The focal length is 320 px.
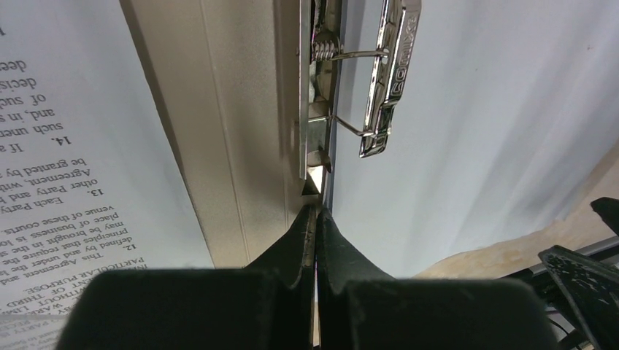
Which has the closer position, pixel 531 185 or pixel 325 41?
pixel 325 41

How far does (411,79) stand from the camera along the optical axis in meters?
0.123

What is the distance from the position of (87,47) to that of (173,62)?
20 millimetres

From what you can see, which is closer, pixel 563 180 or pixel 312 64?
pixel 312 64

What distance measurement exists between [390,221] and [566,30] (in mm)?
122

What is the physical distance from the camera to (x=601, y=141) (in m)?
0.225

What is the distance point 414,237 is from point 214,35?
0.549ft

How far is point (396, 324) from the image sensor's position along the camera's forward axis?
3.0cm

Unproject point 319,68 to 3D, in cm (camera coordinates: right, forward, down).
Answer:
(0.1, 10.2, -3.4)

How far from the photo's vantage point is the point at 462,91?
0.450ft

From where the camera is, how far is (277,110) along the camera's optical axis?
11.2 centimetres

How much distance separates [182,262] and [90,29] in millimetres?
99

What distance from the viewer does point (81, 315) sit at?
31mm

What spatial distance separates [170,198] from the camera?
0.390ft

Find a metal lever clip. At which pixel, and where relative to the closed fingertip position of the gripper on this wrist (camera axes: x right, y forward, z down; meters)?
(380,80), offset (0.021, -0.048, -0.050)

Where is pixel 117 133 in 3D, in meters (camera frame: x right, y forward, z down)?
(-0.061, 0.096, -0.013)

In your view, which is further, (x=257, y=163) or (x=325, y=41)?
(x=257, y=163)

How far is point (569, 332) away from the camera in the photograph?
364 mm
